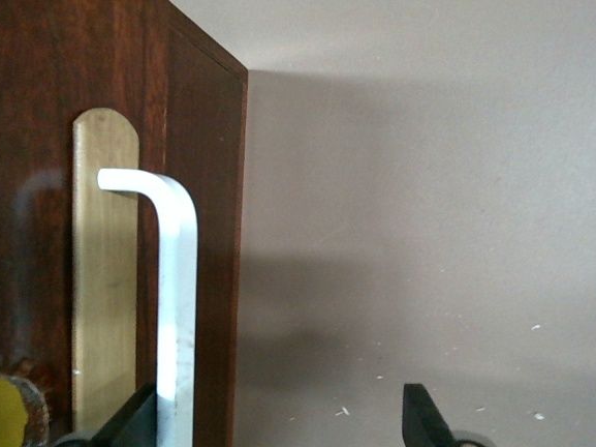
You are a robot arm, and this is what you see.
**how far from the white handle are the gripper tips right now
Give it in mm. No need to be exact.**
Around 91 millimeters, I'd say.

